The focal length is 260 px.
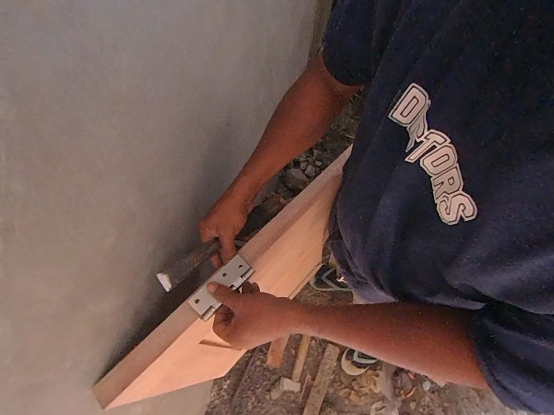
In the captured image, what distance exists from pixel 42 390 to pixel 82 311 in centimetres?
8.1

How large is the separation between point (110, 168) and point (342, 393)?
1243 mm

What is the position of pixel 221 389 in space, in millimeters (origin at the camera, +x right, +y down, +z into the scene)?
(-235, 767, 1108)

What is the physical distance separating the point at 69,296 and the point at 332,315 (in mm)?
304

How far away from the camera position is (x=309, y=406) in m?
1.07

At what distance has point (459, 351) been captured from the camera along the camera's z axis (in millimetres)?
263

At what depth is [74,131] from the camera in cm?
24.7

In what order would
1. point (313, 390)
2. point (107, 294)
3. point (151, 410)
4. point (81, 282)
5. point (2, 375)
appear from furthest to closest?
point (313, 390), point (151, 410), point (107, 294), point (81, 282), point (2, 375)

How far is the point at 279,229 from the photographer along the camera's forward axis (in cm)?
46.9

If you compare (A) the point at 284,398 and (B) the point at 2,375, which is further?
(A) the point at 284,398

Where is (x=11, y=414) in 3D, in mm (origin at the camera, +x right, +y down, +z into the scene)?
(-253, 197, 250)

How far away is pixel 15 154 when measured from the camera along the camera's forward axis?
20.4 cm

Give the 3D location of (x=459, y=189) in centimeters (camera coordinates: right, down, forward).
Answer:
(14.9, -1.5, 21.5)

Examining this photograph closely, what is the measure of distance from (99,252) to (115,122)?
0.500 feet

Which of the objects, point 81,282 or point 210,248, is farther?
point 210,248

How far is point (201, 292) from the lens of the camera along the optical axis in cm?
40.1

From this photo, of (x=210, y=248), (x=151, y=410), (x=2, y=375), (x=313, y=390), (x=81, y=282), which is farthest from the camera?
(x=313, y=390)

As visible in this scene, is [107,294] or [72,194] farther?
[107,294]

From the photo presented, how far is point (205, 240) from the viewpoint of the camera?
0.44 meters

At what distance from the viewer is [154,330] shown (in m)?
0.39

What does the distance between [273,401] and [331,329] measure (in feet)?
3.36

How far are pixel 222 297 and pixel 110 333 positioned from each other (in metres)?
0.16

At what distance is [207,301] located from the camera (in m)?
0.40
